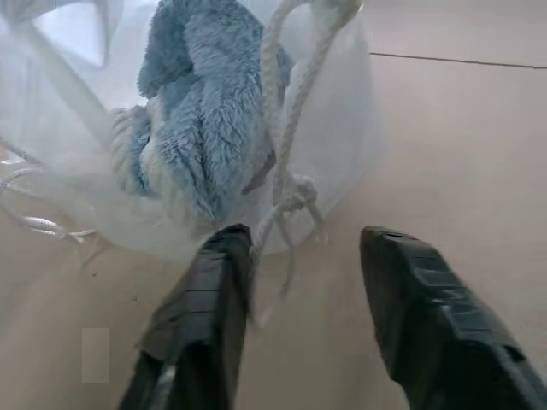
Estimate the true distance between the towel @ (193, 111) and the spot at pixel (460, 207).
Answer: about 10.7 cm
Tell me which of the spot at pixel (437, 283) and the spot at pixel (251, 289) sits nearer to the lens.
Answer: the spot at pixel (437, 283)
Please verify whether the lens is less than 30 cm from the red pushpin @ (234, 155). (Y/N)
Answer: The camera can't see the red pushpin from here.
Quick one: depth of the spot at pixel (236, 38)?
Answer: about 11.5 cm
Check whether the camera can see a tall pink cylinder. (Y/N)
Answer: N
